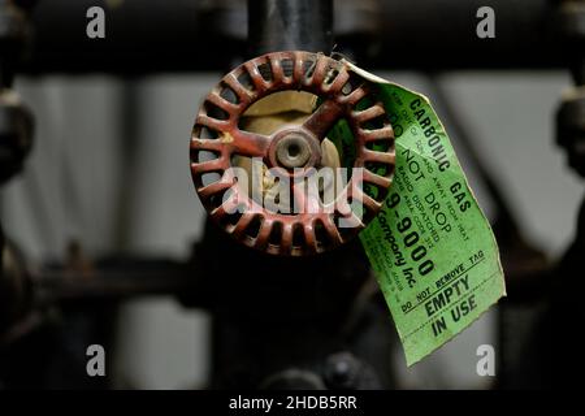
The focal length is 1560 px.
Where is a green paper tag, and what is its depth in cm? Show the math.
Position in the image: (428, 233)
Edge pixels: (407, 90), (443, 342)
Size in the image = √((443 − 407)² + (342 − 90)²) = 255 px
Physical size ≈ 10.0 cm
Depth = focal length × physical size / size in the image = 1560 × 10.0 / 255 = 61.2 cm
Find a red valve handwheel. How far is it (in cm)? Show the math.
Position in the image: (281, 155)
Edge pixels: (239, 241), (343, 64)
Size in the image = √((343 − 239)² + (241 − 64)²) = 205 px
Physical size ≈ 7.7 cm
Depth = focal length × physical size / size in the image = 1560 × 7.7 / 205 = 58.6 cm
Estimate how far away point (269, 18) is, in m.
0.634
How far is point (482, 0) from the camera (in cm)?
76.3
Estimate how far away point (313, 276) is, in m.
0.665
